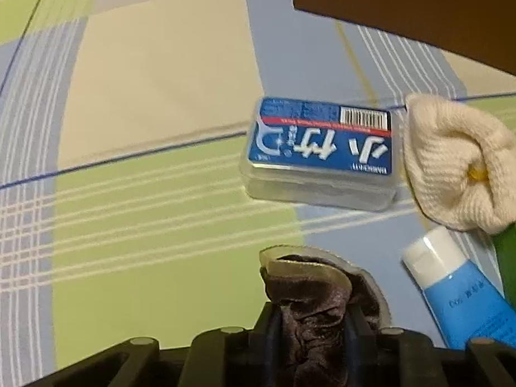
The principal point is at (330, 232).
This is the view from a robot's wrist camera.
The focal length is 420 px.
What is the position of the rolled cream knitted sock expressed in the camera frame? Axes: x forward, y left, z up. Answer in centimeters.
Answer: (20.1, -7.7, 2.1)
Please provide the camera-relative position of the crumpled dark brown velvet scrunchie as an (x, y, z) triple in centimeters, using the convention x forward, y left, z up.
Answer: (13.9, 0.2, -4.1)
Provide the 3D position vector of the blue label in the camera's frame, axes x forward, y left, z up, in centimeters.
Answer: (21.4, -0.5, 3.0)
